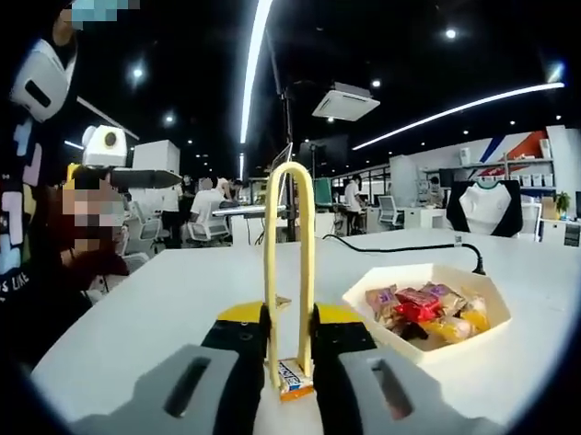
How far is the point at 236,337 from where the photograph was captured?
6.6cm

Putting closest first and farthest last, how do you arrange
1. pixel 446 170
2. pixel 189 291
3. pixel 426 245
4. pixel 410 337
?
pixel 410 337 → pixel 189 291 → pixel 426 245 → pixel 446 170

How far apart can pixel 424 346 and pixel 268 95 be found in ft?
12.22

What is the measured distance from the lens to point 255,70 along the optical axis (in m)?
1.80

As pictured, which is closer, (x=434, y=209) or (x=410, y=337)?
(x=410, y=337)

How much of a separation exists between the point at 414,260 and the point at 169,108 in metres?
4.28

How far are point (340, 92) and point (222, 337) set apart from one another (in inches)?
121.89

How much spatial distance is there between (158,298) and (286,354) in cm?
20.8

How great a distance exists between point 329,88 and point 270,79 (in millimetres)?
957

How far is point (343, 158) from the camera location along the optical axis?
1.81 m

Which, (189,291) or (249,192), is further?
(249,192)

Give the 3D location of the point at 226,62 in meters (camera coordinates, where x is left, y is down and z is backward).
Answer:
(0.910, -2.202, -1.975)

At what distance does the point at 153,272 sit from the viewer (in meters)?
0.32

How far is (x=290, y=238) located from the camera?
0.89m

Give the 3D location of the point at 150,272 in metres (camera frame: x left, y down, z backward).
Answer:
(0.296, 0.118, -0.321)

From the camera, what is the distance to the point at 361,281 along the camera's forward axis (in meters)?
0.23

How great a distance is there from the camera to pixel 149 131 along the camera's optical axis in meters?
3.42

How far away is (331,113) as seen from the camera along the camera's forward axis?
3.08 meters

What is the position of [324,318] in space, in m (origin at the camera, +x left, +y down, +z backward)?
(-0.017, 0.051, -0.087)

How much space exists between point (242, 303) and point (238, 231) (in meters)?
1.74

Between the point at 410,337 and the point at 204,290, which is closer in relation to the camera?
the point at 410,337

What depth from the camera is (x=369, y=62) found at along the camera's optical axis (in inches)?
76.87

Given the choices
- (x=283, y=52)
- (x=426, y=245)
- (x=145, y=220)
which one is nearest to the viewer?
(x=426, y=245)
